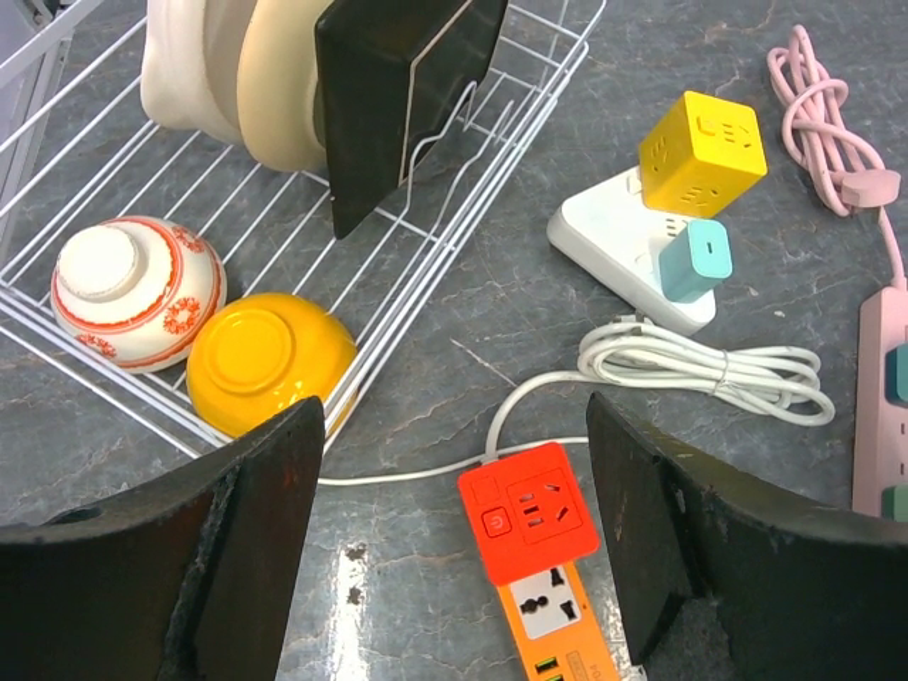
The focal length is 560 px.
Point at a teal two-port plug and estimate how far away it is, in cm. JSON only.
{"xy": [695, 263], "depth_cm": 35.1}
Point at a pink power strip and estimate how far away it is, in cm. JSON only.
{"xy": [881, 422], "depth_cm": 37.0}
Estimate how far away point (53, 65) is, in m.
0.513
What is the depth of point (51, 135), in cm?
46.6
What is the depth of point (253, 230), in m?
0.430
